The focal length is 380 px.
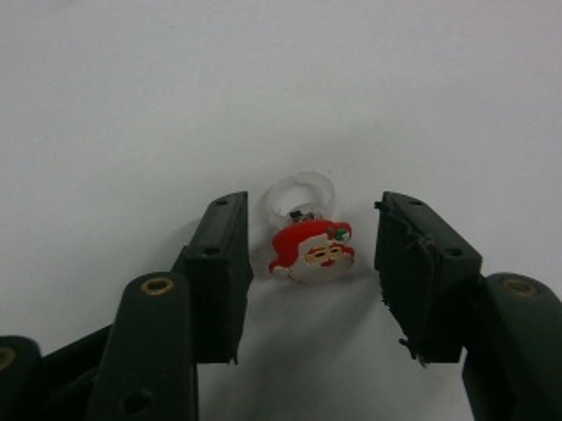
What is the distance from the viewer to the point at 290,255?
0.10 m

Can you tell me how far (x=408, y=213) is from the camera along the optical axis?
8.5 cm

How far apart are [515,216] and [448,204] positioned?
0.071 feet

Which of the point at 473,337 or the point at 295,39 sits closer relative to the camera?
the point at 473,337

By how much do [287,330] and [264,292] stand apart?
0.042 ft

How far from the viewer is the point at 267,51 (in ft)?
0.47

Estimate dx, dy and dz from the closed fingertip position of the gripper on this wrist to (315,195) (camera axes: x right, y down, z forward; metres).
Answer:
(0.002, -0.012, 0.008)

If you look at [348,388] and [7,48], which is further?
[7,48]

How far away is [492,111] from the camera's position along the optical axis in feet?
0.45

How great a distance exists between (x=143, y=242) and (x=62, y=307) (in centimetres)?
2.8

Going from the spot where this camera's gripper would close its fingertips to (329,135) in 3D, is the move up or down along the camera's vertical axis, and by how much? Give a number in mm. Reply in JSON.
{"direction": "up", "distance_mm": 33}

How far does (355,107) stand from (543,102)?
0.07m

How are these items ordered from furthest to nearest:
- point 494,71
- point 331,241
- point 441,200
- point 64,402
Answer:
point 494,71
point 441,200
point 331,241
point 64,402

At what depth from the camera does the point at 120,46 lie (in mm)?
144

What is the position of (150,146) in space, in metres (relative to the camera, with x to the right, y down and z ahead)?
(-0.044, -0.022, 0.128)

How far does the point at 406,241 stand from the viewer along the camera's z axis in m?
0.08

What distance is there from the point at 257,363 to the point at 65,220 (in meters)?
0.07

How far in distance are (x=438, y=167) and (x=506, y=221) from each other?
0.090 feet

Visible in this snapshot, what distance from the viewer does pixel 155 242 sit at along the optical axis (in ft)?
0.38

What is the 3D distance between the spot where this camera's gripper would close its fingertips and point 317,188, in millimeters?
17

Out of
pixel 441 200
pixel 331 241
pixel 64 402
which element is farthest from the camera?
pixel 441 200

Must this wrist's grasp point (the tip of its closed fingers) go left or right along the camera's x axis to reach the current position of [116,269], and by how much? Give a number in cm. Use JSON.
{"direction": "left", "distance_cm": 5.8}

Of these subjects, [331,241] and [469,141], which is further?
[469,141]

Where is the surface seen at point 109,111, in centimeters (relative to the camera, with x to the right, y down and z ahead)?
(-6.0, -3.5, 13.3)

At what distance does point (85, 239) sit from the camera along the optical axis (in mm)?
116

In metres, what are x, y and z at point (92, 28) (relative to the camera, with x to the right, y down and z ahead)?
(-0.073, -0.071, 0.147)

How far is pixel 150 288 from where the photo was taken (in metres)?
0.07
